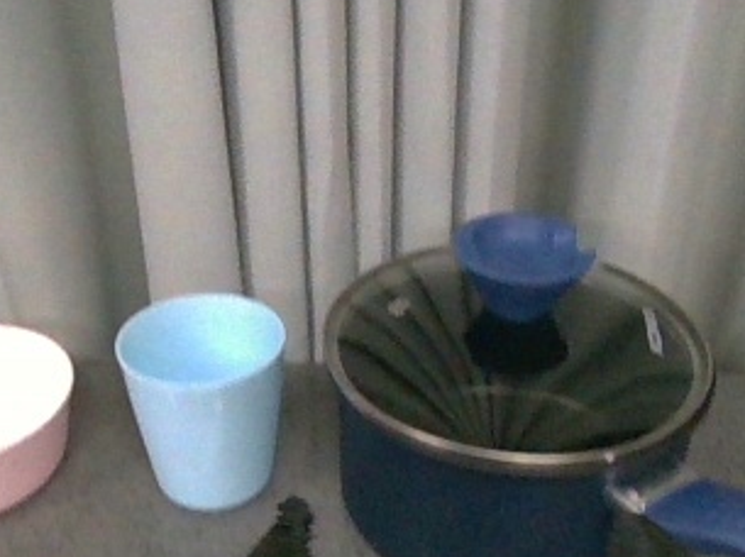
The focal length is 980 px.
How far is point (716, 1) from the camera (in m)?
0.46
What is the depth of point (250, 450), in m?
0.46
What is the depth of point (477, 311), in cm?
45.2
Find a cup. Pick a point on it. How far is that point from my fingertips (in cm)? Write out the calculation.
Where the fingertips would meet: pixel (441, 543), depth ~ 10.0 cm
Cup: pixel (199, 355), depth ~ 49.5 cm
Ahead = object depth - fingertip depth = 49.5 - 10.0 = 39.5 cm
Right of the fingertips ~ -9.2 cm
Down from the fingertips ~ -0.7 cm
Total distance = sqrt(ahead**2 + right**2 + down**2) = sqrt(39.5**2 + (-9.2)**2 + (-0.7)**2) = 40.6 cm
